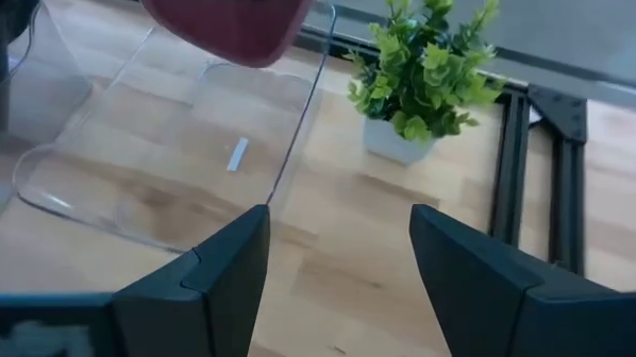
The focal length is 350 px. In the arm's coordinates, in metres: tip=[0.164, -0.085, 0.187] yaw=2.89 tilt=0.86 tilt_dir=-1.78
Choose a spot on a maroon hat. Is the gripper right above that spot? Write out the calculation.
Maroon hat: pixel (235, 13)
Going straight down, the gripper lands at: (338, 306)
Gap right in the image ≈ -0.085 m
Gap up in the image ≈ 0.227 m
Image right, in the arm's axes = (cos(yaw), sin(yaw)) = (cos(2.89), sin(2.89)) = (-0.969, 0.249)
Image up, in the arm's axes = (-sin(yaw), cos(yaw)) = (-0.249, -0.969)
Move = gap right · image right + gap up · image up = -0.085 · (-0.969, 0.249) + 0.227 · (-0.249, -0.969) = (0.026, -0.241) m
New position = tip + move = (0.164, -0.085) + (0.026, -0.241) = (0.190, -0.326) m
Distance to move = √(0.026² + (-0.241)²) = 0.242 m
Lined up (within 0.02 m)? 0.242 ≥ 0.02, so no
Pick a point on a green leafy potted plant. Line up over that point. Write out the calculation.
Green leafy potted plant: pixel (415, 90)
Going straight down, the gripper lands at: (338, 306)
Gap right in the image ≈ 0.064 m
Gap up in the image ≈ 0.149 m
Image right, in the arm's axes = (cos(yaw), sin(yaw)) = (cos(2.89), sin(2.89)) = (-0.969, 0.249)
Image up, in the arm's axes = (-sin(yaw), cos(yaw)) = (-0.249, -0.969)
Move = gap right · image right + gap up · image up = 0.064 · (-0.969, 0.249) + 0.149 · (-0.249, -0.969) = (-0.099, -0.128) m
New position = tip + move = (0.164, -0.085) + (-0.099, -0.128) = (0.065, -0.213) m
Distance to move = √((-0.099)² + (-0.128)²) = 0.162 m
Lined up already (within 0.02 m)? 0.162 ≥ 0.02, so no
